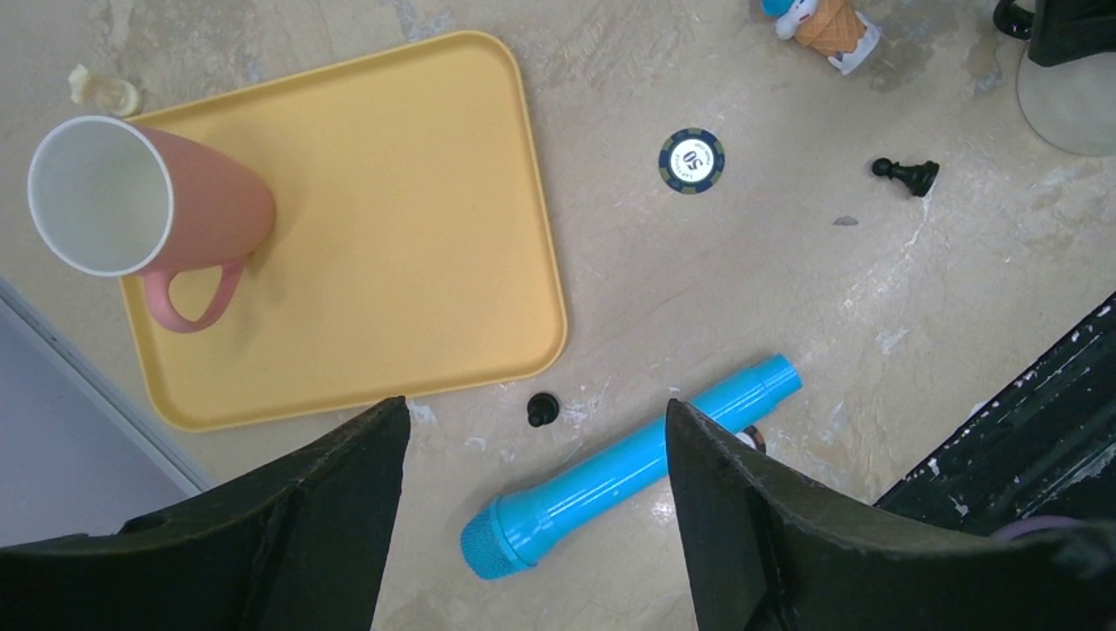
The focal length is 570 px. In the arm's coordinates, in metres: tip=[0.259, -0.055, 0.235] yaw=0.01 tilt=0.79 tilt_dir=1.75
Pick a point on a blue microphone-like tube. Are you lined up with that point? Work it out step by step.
Blue microphone-like tube: at (528, 518)
Going straight down, the gripper lands at: (608, 336)
Gap right in the image ≈ -0.044 m
Gap up in the image ≈ -0.109 m
Image right, in the arm's axes = (cos(yaw), sin(yaw)) = (cos(0.01), sin(0.01)) = (1.000, 0.010)
Image up, in the arm's axes = (-sin(yaw), cos(yaw)) = (-0.010, 1.000)
Move = gap right × image right + gap up × image up = -0.044 × (1.000, 0.010) + (-0.109) × (-0.010, 1.000) = (-0.043, -0.109) m
New position = tip + move = (0.259, -0.055) + (-0.043, -0.109) = (0.216, -0.164) m
Length of the move = √((-0.043)² + (-0.109)²) = 0.117 m
Lined up (within 0.02 m)? 0.117 ≥ 0.02, so no
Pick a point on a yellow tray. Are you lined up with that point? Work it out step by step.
Yellow tray: at (396, 301)
Going straight down, the gripper lands at: (608, 336)
Gap right in the image ≈ -0.142 m
Gap up in the image ≈ 0.021 m
Image right, in the arm's axes = (cos(yaw), sin(yaw)) = (cos(0.01), sin(0.01)) = (1.000, 0.010)
Image up, in the arm's axes = (-sin(yaw), cos(yaw)) = (-0.010, 1.000)
Move = gap right × image right + gap up × image up = -0.142 × (1.000, 0.010) + 0.021 × (-0.010, 1.000) = (-0.142, 0.020) m
New position = tip + move = (0.259, -0.055) + (-0.142, 0.020) = (0.117, -0.035) m
Length of the move = √((-0.142)² + 0.020²) = 0.143 m
Lined up (within 0.02 m)? 0.143 ≥ 0.02, so no
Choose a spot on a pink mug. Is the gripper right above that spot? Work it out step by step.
Pink mug: at (153, 209)
Going straight down, the gripper lands at: (608, 336)
Gap right in the image ≈ -0.256 m
Gap up in the image ≈ 0.075 m
Image right, in the arm's axes = (cos(yaw), sin(yaw)) = (cos(0.01), sin(0.01)) = (1.000, 0.010)
Image up, in the arm's axes = (-sin(yaw), cos(yaw)) = (-0.010, 1.000)
Move = gap right × image right + gap up × image up = -0.256 × (1.000, 0.010) + 0.075 × (-0.010, 1.000) = (-0.257, 0.072) m
New position = tip + move = (0.259, -0.055) + (-0.257, 0.072) = (0.002, 0.017) m
Length of the move = √((-0.257)² + 0.072²) = 0.267 m
Lined up (within 0.02 m)? 0.267 ≥ 0.02, so no
